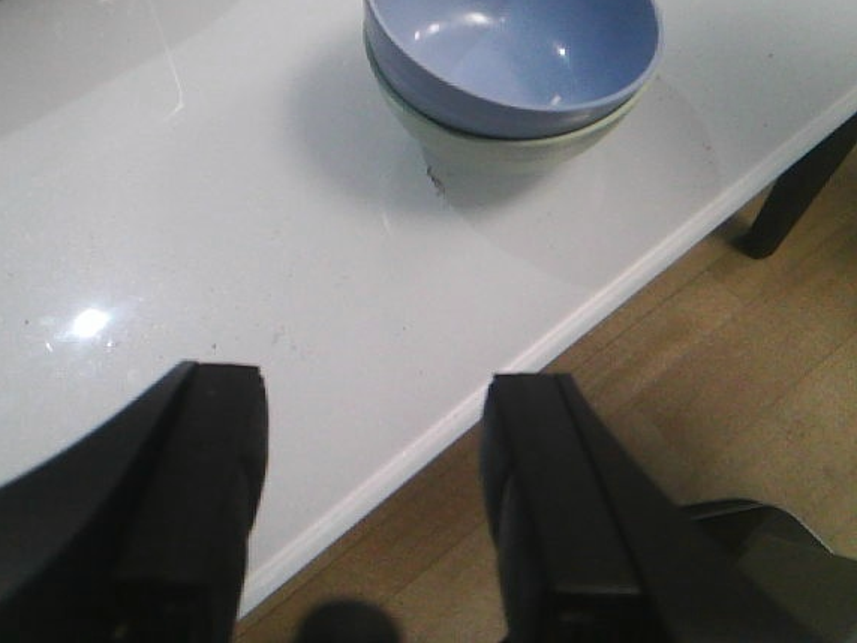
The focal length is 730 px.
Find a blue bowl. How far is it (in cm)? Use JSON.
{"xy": [510, 29], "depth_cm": 37.7}
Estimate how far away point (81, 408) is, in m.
0.319
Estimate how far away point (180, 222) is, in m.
0.361
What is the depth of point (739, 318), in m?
1.157
